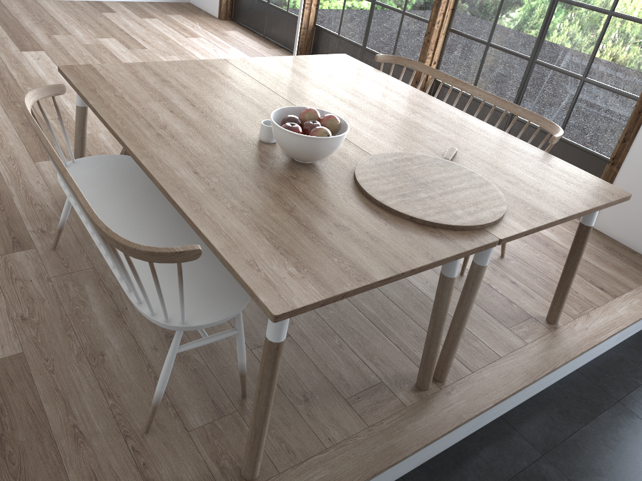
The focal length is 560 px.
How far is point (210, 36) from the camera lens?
642 cm

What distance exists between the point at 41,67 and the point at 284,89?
2934 mm

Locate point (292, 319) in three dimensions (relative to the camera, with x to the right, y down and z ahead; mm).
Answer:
(-130, 360, 2593)

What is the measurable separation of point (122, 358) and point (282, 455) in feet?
2.44

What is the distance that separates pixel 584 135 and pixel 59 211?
134 inches

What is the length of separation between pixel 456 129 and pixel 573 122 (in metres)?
1.57

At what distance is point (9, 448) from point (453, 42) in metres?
4.18

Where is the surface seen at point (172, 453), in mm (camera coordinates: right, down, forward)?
(-499, 719, 1927)

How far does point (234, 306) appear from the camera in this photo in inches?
74.9

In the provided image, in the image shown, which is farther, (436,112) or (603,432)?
(436,112)

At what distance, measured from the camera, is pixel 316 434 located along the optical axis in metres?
2.10

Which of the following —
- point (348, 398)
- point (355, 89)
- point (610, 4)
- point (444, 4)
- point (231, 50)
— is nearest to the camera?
point (348, 398)

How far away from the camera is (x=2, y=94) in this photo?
4.11m

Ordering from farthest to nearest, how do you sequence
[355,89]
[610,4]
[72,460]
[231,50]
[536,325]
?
[231,50]
[610,4]
[355,89]
[536,325]
[72,460]

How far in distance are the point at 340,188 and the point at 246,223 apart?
1.52 ft

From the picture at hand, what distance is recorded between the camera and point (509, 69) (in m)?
4.27

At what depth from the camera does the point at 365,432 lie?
7.06 ft

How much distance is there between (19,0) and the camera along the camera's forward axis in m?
6.43

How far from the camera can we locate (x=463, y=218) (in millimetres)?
2040

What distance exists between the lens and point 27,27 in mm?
5605

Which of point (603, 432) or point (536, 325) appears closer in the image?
point (603, 432)

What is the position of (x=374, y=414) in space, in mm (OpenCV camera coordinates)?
(206, 668, 2229)

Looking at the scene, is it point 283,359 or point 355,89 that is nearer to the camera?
point 283,359
